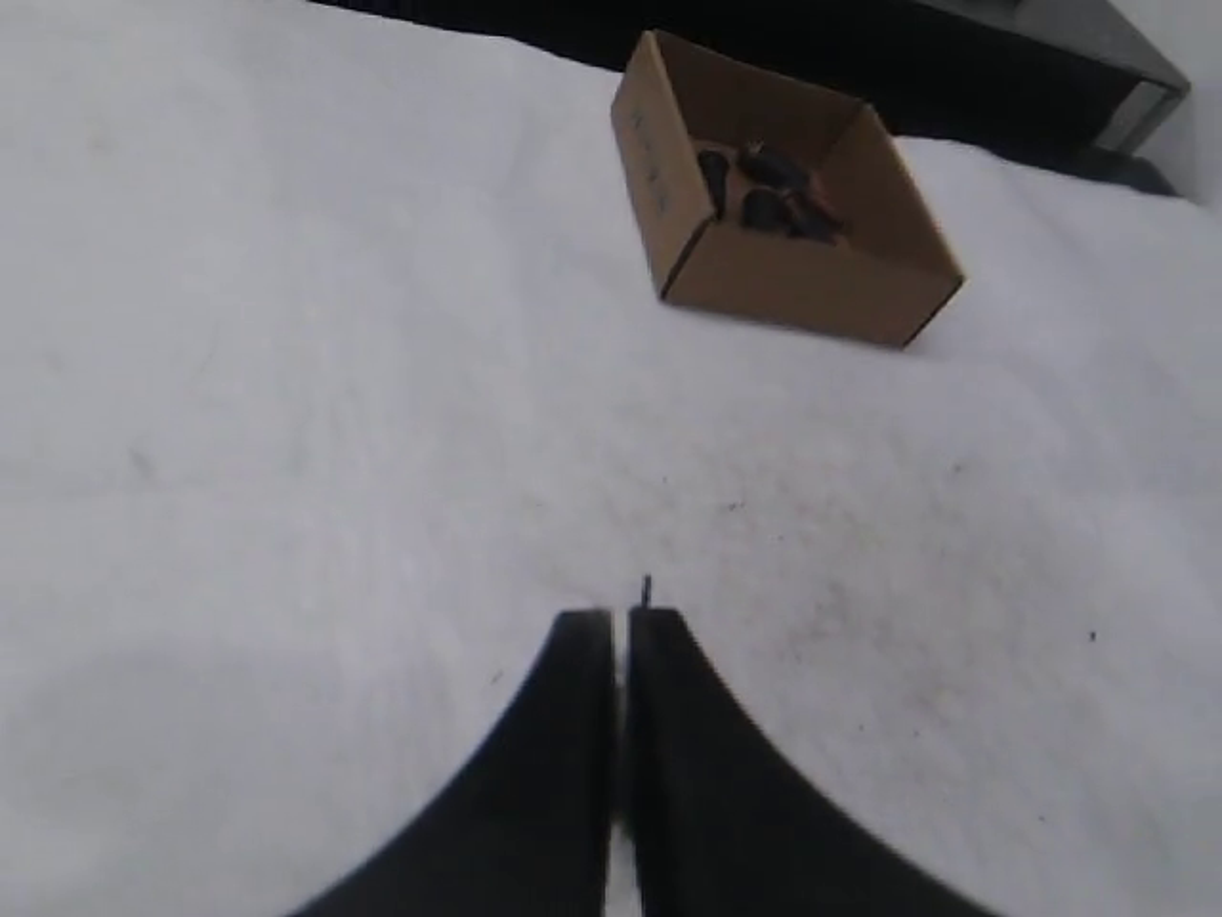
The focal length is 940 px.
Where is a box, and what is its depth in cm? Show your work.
Position in the image: (802, 297)
Edges: (619, 151), (960, 269)
Span in pixels = √((960 - 619)² + (269 - 151)²) = 361 px
True span ≈ 18.4 cm
Distance = focal length × true span / span in pixels = 940 × 18.4 / 361 = 47.9 cm
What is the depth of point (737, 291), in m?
0.44
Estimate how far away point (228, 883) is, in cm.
22.3
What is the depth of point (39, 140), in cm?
34.6
